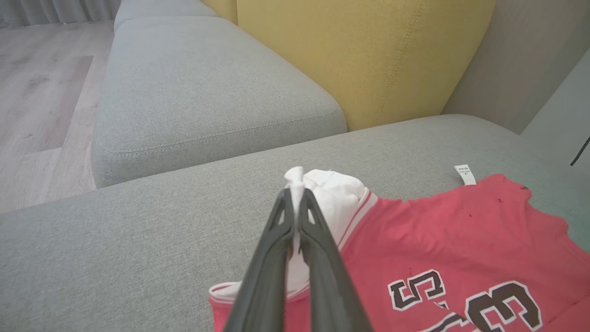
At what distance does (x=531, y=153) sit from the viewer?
0.422 metres

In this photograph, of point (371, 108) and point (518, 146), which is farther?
point (371, 108)

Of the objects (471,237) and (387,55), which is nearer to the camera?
(471,237)

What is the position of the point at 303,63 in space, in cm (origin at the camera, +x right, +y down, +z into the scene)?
(2.7, -38.4, 76.5)

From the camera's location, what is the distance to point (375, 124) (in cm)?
59.5

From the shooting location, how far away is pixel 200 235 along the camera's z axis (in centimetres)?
22.5

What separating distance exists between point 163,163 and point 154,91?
0.622 ft

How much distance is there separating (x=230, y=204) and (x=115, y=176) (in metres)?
0.268

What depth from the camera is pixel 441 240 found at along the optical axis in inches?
8.30

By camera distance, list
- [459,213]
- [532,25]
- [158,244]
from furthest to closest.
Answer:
[532,25]
[459,213]
[158,244]

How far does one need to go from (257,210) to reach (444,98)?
662 mm

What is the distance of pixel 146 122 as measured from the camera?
41.1 cm

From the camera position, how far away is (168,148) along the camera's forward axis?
40.1 cm

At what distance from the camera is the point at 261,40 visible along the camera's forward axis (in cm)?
101.5

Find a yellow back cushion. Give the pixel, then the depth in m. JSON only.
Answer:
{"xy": [360, 55], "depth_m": 0.546}

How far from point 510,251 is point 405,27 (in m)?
0.440

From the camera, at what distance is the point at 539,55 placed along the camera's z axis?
1.593 feet

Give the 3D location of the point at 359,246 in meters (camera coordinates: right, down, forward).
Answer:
(0.059, 0.065, 0.206)
